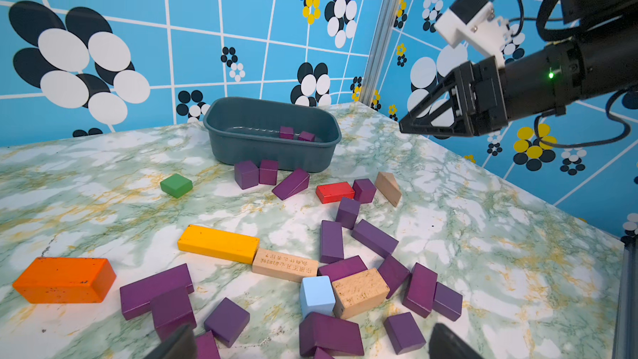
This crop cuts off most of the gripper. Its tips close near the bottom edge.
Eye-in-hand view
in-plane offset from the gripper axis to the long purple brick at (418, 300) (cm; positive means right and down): (+12.7, +13.2)
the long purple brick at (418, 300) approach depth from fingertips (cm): 13.4
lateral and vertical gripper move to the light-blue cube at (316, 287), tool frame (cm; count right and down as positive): (+0.9, +10.0)
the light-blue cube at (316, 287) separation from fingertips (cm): 15.8
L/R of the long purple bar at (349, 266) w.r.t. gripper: right
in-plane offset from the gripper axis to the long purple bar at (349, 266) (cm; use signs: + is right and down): (+5.2, +11.4)
